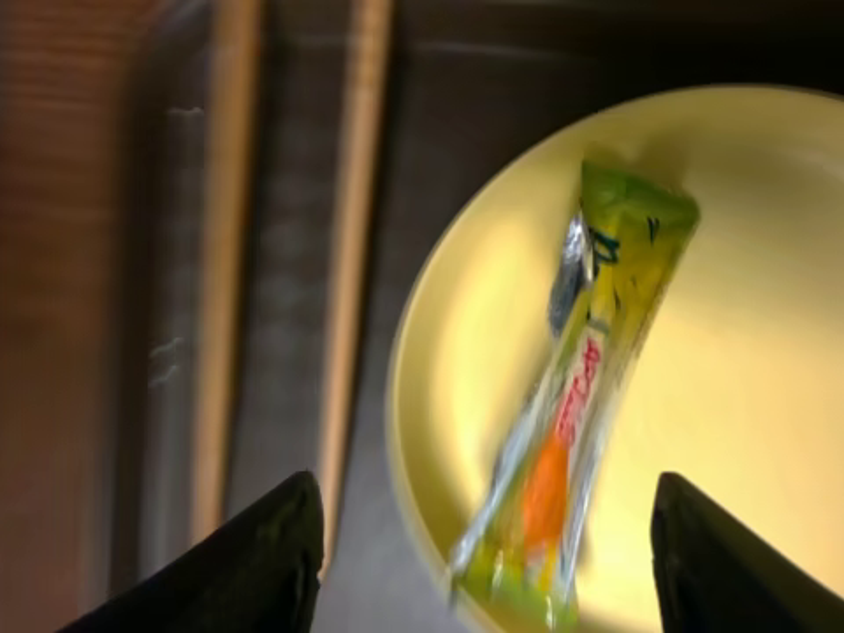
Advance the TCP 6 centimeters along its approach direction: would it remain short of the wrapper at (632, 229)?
yes
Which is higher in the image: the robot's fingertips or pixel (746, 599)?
the robot's fingertips
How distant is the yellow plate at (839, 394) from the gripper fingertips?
about 12.8 centimeters
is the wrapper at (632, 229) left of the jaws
no
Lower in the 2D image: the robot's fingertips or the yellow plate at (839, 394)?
the robot's fingertips
